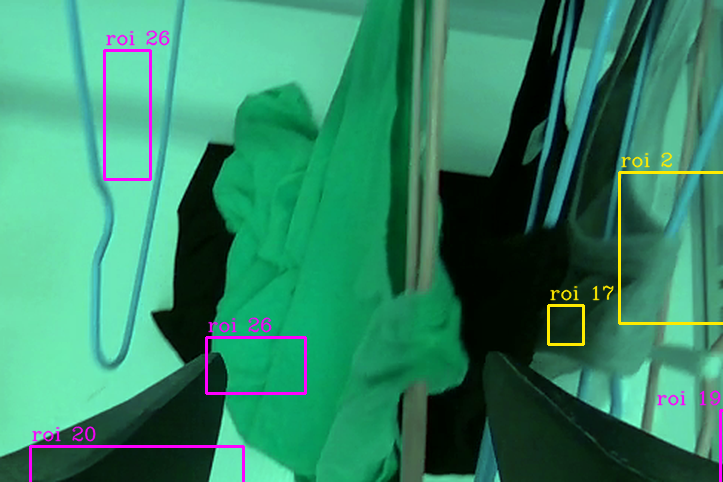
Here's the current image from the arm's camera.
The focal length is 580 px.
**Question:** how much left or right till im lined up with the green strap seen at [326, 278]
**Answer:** 2.5 cm to the left.

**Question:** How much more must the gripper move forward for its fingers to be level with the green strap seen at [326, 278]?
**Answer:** Around 24.8 cm forward.

